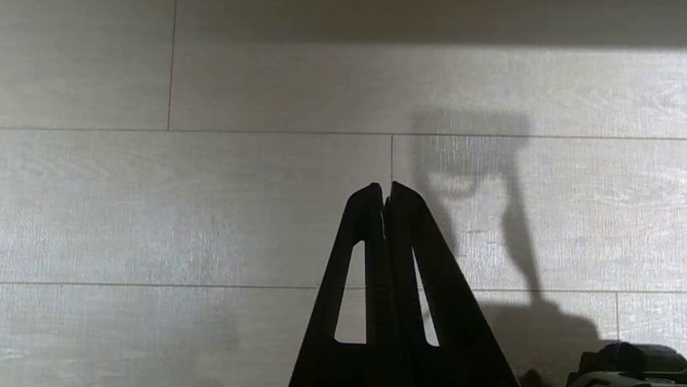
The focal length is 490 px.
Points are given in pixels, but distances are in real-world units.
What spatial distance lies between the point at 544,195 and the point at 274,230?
34.1 cm

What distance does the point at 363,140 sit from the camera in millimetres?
623

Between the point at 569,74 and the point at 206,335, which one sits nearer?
the point at 206,335

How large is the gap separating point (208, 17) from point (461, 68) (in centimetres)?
33.5

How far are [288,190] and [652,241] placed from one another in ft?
1.509

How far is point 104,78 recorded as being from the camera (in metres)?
0.635

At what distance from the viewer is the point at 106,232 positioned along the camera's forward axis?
1.985 feet

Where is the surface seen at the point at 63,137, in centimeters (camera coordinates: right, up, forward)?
(-35.9, 7.2, 62.4)

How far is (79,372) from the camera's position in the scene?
1.902 feet

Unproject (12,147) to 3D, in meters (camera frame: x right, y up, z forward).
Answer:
(-0.425, 0.059, 0.623)

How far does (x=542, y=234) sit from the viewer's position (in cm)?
60.7

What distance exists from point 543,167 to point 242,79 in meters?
0.398

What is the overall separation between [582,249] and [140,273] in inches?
21.67

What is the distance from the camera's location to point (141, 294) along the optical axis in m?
0.593

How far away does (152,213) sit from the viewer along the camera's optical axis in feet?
1.997

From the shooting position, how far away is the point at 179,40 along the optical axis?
2.107 feet

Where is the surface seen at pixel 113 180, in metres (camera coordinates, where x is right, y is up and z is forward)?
(-0.291, 0.016, 0.615)

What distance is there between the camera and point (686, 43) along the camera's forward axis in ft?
2.100

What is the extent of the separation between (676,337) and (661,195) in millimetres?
176

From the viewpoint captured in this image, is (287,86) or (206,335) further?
(287,86)

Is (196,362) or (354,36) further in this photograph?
(354,36)
